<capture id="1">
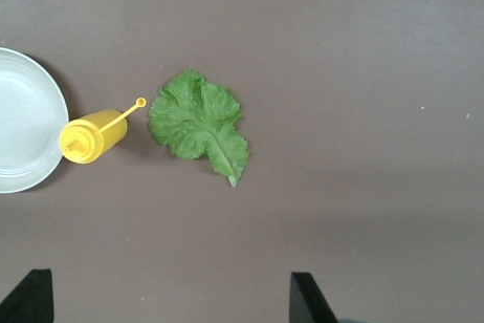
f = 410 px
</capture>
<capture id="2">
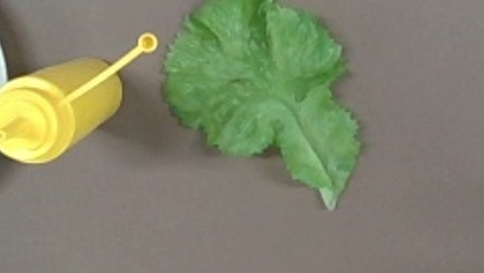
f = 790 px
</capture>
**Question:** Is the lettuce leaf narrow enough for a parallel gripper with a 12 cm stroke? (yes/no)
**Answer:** No.

